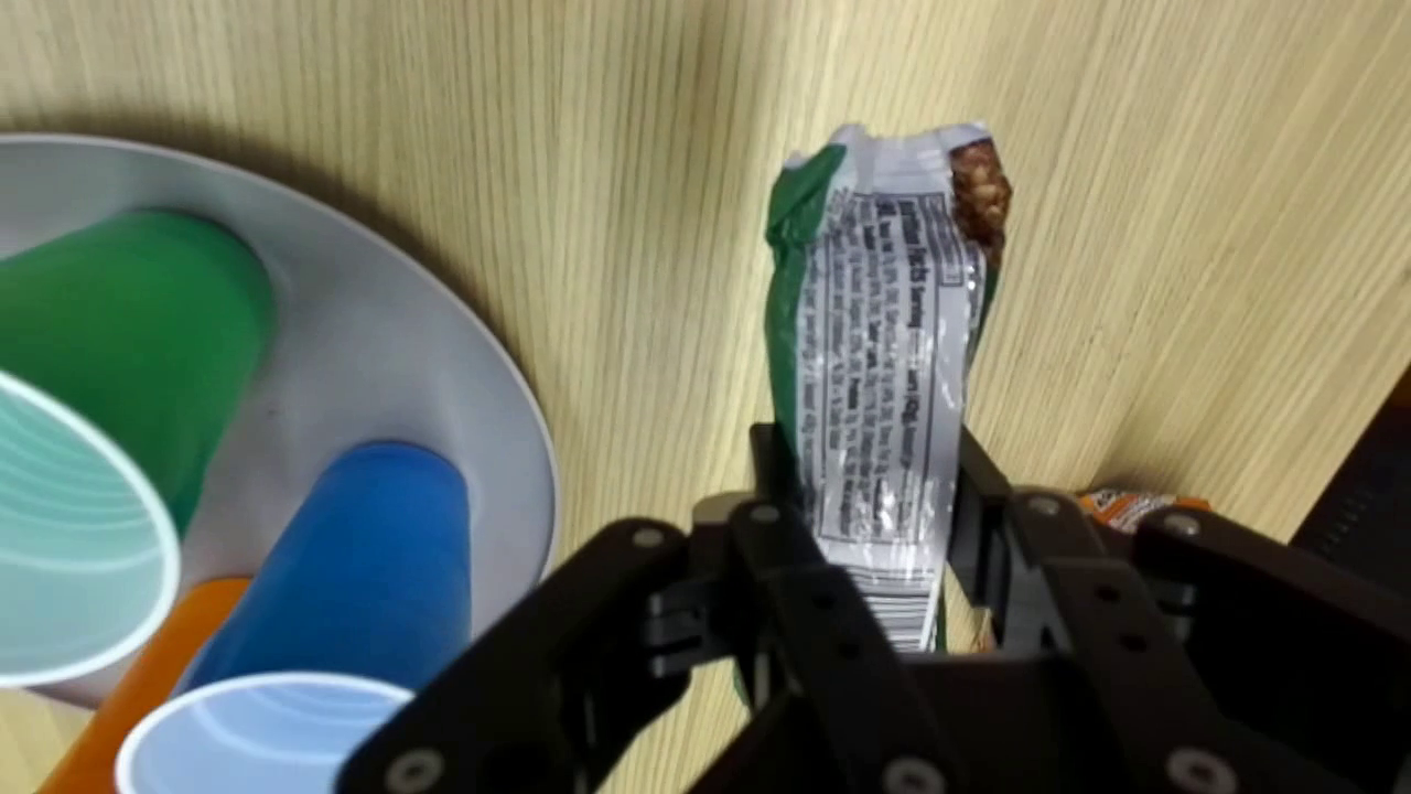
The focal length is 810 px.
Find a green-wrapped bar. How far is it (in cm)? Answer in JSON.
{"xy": [875, 331], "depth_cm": 12.9}
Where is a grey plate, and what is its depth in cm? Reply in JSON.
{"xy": [363, 321], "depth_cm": 28.3}
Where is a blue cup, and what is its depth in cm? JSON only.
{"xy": [342, 553], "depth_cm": 24.4}
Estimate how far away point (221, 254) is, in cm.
24.7
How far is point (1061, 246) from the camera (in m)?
0.297
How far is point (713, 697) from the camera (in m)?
0.419
